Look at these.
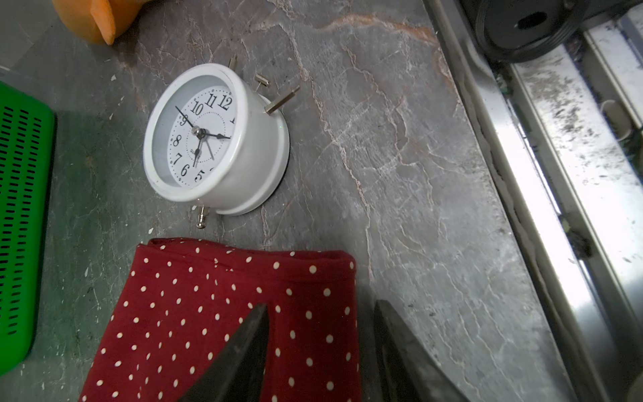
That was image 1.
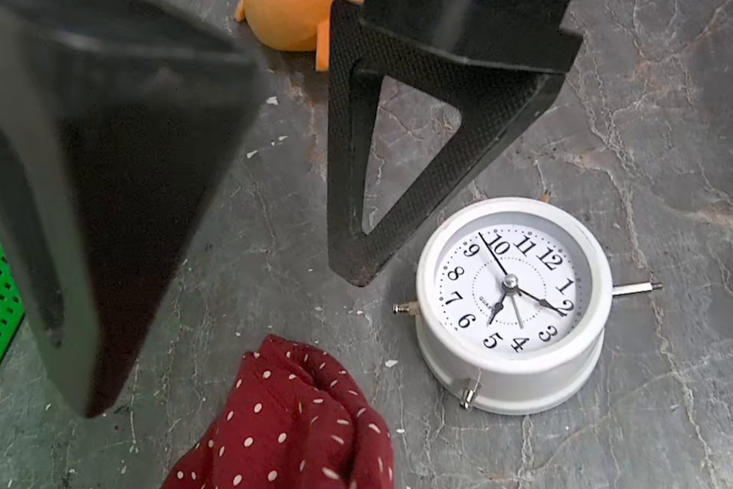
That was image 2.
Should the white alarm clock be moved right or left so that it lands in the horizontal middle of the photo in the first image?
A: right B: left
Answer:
A: right
